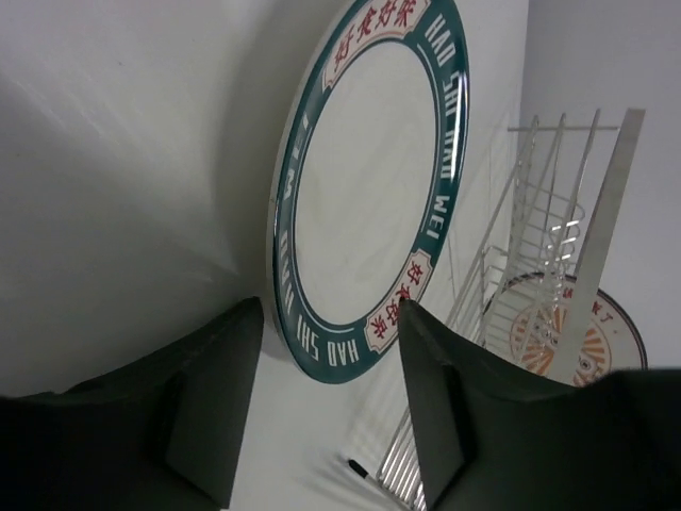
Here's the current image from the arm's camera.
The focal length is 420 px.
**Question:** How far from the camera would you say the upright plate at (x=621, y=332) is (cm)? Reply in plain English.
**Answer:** Looking through the camera, the upright plate at (x=621, y=332) is about 51.6 cm away.

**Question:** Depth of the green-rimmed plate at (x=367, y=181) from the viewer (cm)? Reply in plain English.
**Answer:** From where the picture was taken, the green-rimmed plate at (x=367, y=181) is about 19.2 cm away.

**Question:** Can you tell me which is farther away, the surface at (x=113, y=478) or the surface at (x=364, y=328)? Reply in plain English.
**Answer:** Of the surface at (x=113, y=478) and the surface at (x=364, y=328), the more distant from the viewpoint is the surface at (x=364, y=328).

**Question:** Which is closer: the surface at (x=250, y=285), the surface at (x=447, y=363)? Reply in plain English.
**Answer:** For the surface at (x=250, y=285) versus the surface at (x=447, y=363), closer to the camera is the surface at (x=447, y=363).

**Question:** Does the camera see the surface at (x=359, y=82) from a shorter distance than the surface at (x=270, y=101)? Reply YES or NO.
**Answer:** NO.

